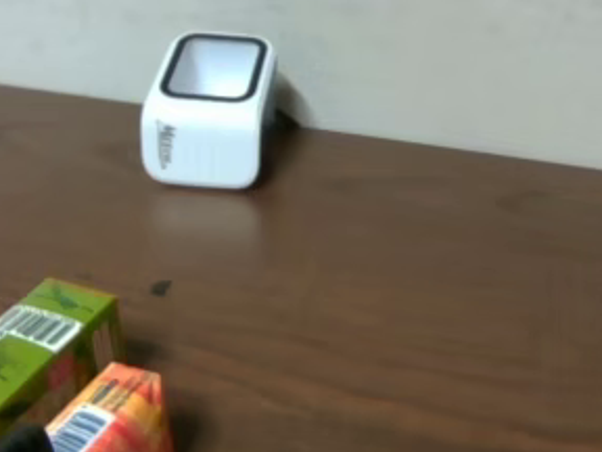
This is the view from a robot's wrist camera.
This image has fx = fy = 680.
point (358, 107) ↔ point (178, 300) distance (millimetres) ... 282
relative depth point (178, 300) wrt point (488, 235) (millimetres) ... -64
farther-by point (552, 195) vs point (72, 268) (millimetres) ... 87
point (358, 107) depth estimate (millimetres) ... 610
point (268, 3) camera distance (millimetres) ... 591
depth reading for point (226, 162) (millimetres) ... 507
